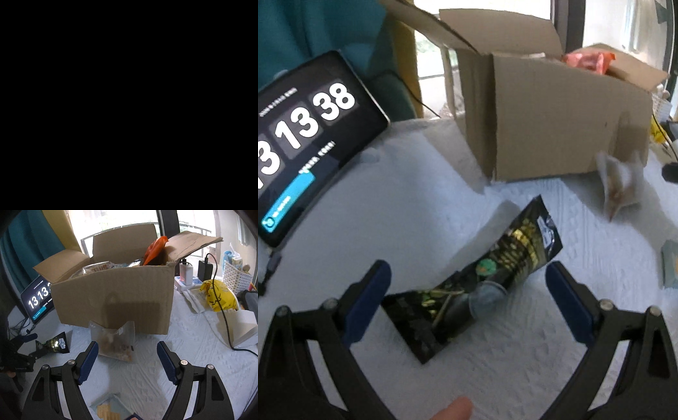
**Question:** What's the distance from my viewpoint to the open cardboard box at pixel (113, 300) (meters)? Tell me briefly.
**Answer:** Approximately 0.16 meters.

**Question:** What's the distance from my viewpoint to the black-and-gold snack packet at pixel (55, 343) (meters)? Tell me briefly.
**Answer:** Approximately 0.19 meters.

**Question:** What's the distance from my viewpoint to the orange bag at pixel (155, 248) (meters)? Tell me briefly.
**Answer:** Approximately 0.18 meters.

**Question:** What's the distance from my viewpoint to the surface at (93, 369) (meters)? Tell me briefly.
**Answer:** Approximately 0.16 meters.

